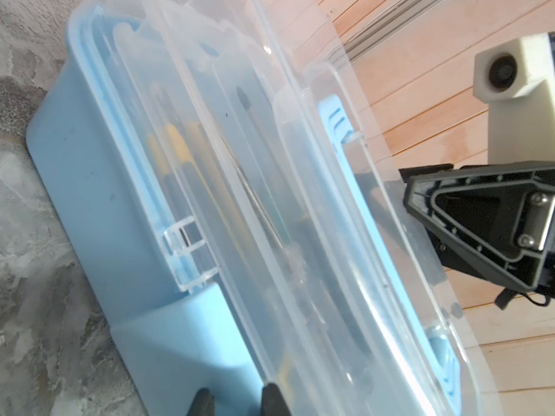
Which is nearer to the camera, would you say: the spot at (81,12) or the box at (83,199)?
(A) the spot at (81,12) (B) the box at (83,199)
(A) the spot at (81,12)

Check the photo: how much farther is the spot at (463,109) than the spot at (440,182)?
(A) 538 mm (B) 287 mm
(A) 538 mm

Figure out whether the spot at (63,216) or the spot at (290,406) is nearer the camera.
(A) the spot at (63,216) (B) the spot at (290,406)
(B) the spot at (290,406)

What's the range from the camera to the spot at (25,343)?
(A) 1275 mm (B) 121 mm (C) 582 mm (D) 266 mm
(B) 121 mm

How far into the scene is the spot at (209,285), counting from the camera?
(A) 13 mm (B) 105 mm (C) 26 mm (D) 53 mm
(B) 105 mm

